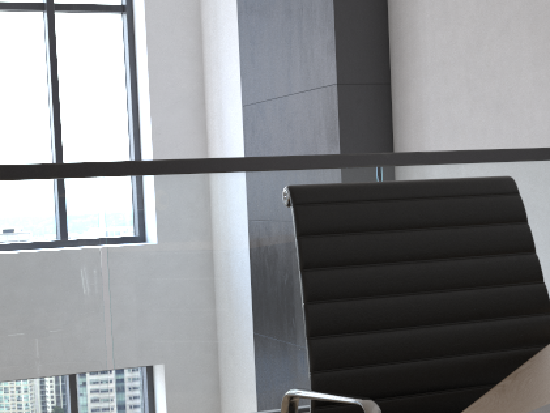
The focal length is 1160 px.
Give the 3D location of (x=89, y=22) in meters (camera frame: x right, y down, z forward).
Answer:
(-1.47, -1.46, 9.42)

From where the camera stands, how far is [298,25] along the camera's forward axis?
259 inches

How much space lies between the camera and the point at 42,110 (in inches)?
366

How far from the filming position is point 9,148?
9201 mm

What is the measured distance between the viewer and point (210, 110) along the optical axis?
916 centimetres

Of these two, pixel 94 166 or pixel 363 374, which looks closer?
pixel 363 374

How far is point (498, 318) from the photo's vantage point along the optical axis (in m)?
2.03

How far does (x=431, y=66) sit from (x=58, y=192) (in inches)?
103

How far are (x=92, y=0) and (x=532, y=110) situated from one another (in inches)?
207

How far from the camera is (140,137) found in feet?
30.9

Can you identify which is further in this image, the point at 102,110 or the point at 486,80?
the point at 102,110

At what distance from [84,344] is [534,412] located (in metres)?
3.56

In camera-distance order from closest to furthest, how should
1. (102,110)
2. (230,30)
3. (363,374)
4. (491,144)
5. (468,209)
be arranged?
(363,374), (468,209), (491,144), (230,30), (102,110)

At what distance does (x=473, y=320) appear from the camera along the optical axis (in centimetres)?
202

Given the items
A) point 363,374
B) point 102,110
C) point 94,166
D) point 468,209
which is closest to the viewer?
point 363,374

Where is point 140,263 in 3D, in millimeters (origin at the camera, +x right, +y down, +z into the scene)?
(-441, 189, 3847)

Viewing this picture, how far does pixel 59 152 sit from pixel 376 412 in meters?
7.87

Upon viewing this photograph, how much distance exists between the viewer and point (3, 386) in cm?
369

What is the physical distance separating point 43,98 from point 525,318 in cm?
766

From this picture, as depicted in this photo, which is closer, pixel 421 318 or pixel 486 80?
pixel 421 318

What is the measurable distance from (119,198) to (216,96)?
5260mm

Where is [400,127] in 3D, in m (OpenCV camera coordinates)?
(0.67, -0.42, 6.17)

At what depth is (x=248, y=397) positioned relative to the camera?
398 centimetres
